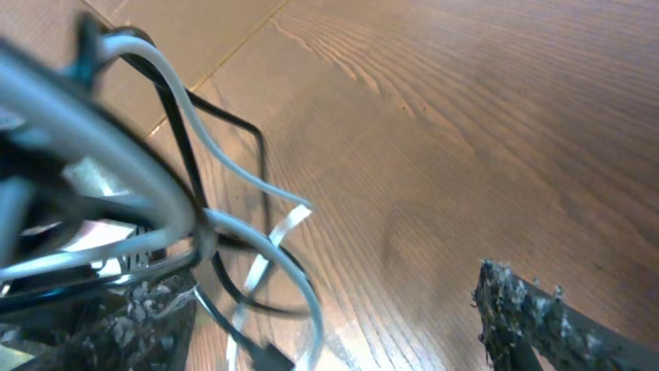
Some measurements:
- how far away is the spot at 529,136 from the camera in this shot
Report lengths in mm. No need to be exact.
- 277 mm
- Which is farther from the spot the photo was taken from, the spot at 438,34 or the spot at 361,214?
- the spot at 438,34
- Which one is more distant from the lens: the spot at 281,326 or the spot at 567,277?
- the spot at 281,326
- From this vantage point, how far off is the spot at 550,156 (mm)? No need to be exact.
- 260 mm
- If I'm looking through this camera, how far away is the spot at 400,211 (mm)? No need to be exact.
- 310 mm
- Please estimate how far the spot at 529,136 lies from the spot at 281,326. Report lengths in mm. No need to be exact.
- 277 mm
